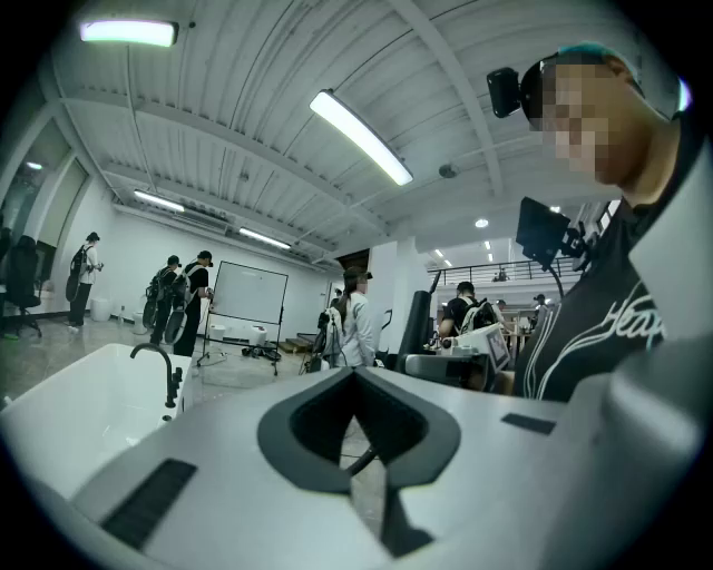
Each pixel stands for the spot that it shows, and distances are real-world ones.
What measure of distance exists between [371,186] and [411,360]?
2.331m

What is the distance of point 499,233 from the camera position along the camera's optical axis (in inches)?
86.64

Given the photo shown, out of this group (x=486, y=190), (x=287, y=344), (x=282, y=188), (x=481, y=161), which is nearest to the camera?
(x=481, y=161)

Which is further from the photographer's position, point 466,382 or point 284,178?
point 284,178

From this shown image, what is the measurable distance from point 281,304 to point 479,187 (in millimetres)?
3385

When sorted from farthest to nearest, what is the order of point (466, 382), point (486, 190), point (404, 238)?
point (404, 238) > point (486, 190) > point (466, 382)

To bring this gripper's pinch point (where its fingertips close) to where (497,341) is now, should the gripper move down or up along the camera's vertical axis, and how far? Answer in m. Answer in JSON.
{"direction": "down", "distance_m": 0.031}

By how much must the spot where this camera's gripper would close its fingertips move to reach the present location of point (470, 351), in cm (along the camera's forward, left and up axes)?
(9.1, -15.8, -4.1)

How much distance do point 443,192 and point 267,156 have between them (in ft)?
7.180

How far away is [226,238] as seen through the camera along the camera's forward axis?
10.910 feet

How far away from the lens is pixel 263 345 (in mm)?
3644

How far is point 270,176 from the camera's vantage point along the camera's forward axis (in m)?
1.942

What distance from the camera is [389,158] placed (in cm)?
126.3

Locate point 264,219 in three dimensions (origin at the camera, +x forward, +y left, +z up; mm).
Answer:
(2939, 1742, 1280)

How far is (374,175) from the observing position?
72.12 inches

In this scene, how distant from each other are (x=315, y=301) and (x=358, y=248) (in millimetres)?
2436

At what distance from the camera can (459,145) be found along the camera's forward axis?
1197mm

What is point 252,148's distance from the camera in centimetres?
134.3

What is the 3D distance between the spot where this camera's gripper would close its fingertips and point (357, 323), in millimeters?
1122

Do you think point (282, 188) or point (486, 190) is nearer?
point (486, 190)

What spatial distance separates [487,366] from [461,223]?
8.971 ft

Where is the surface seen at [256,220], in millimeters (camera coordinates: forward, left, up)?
(2839, 1853, 1231)

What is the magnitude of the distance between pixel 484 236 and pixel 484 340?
3088 mm

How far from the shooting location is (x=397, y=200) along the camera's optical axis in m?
2.252

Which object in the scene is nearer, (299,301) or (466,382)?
(466,382)

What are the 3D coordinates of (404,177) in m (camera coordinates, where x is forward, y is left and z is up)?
(1.446, -0.501, 1.059)

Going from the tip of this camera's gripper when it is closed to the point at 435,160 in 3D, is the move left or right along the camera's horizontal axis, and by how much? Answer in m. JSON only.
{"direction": "right", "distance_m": 0.868}
